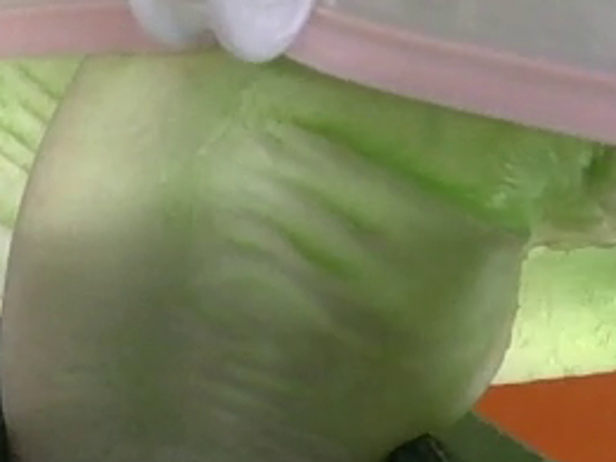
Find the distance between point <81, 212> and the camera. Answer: 9.1 centimetres
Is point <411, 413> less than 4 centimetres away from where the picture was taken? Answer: no
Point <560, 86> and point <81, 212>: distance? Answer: 4.3 centimetres
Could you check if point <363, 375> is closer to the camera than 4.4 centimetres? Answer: no
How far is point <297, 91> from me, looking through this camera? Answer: 8.7 centimetres
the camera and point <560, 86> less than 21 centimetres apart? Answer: yes
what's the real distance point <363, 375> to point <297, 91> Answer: 2.8 centimetres
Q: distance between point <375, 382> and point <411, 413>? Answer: 0.5 centimetres
